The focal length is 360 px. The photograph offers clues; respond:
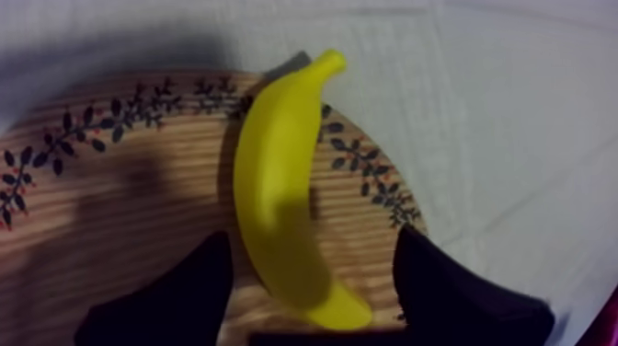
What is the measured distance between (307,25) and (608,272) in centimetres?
57.4

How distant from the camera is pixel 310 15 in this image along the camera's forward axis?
0.668ft

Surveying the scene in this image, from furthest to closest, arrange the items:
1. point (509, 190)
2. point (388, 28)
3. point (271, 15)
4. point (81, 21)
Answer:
point (509, 190), point (388, 28), point (271, 15), point (81, 21)

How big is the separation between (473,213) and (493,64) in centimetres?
13.2

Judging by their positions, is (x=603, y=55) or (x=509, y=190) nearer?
(x=509, y=190)

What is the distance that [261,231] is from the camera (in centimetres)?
15.0

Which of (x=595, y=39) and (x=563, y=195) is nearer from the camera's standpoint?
(x=563, y=195)

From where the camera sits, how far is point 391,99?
22.9 centimetres

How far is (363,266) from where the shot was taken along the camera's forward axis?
197mm

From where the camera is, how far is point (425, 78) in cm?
23.9

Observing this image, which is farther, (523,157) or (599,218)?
(599,218)

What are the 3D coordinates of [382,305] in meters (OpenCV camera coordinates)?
(0.044, 0.079, 0.203)

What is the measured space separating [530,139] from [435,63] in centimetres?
13.6

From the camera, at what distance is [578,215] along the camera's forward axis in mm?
339

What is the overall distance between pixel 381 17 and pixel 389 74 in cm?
4.2

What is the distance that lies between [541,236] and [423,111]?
200 millimetres

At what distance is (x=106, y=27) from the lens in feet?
0.52

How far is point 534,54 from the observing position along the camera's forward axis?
300mm

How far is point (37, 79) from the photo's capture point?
14.2 centimetres

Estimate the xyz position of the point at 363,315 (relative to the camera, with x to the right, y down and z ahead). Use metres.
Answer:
(0.030, 0.076, 0.183)

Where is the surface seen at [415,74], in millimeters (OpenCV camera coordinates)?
(75, -72, 236)

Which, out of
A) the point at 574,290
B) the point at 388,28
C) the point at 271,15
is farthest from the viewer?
the point at 574,290

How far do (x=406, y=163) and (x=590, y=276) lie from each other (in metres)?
0.39
